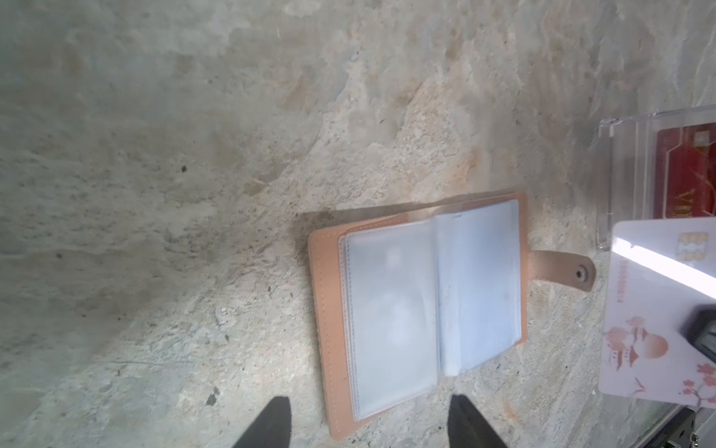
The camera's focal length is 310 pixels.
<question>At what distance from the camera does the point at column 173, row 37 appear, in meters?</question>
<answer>Estimated at 0.120 meters.</answer>
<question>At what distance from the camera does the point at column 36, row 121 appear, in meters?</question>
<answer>Estimated at 0.106 meters.</answer>
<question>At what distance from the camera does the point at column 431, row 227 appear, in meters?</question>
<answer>Estimated at 0.178 meters.</answer>
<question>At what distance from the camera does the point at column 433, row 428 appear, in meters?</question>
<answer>Estimated at 0.203 meters.</answer>
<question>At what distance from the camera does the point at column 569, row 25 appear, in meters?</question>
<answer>Estimated at 0.227 meters.</answer>
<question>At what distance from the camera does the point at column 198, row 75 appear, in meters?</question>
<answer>Estimated at 0.124 meters.</answer>
